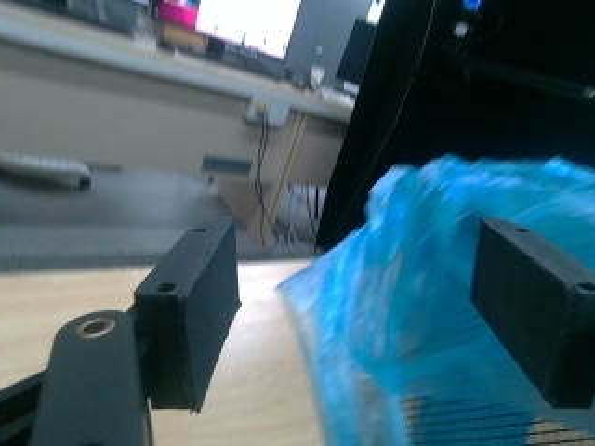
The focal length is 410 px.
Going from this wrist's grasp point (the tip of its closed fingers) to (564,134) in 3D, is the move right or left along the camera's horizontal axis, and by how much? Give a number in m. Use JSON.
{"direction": "right", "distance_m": 0.777}

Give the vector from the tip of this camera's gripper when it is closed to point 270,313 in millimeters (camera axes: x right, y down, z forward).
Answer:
(-47, 104, 390)

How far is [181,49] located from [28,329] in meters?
1.40

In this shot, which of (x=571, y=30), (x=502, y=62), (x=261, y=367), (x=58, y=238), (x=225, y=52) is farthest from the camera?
(x=225, y=52)

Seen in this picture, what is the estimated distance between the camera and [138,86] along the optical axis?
1.33 m

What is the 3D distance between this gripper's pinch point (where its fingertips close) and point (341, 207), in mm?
1548

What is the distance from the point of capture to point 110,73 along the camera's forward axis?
50.52 inches

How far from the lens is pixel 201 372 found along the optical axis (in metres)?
0.08

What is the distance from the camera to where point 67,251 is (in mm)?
1448

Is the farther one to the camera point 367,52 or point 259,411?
point 367,52

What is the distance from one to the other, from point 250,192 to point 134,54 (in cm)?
79.8

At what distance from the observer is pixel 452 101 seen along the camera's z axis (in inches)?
57.72

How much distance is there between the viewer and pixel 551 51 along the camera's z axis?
3.893 feet

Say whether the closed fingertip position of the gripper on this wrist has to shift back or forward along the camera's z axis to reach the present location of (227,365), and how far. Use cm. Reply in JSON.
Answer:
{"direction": "forward", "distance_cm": 29.2}

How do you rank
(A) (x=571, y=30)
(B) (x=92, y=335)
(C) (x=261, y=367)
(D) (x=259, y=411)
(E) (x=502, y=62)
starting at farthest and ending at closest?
(E) (x=502, y=62), (A) (x=571, y=30), (C) (x=261, y=367), (D) (x=259, y=411), (B) (x=92, y=335)

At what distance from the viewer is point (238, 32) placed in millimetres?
1721

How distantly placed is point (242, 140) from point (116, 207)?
2.246 ft

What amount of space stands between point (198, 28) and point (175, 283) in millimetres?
1804

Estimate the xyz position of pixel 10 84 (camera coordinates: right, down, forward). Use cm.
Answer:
(-82.3, -39.8, 118.8)

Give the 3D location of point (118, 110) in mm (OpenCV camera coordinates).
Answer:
(-588, -370, 1350)

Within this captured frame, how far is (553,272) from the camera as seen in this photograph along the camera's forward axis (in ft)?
0.24

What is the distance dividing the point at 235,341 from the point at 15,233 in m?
1.38

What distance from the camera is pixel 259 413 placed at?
0.36 metres

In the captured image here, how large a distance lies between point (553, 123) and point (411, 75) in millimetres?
495

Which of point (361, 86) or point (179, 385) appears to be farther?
point (361, 86)

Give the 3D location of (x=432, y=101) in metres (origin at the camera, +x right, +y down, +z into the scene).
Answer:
(0.520, -0.469, 1.531)
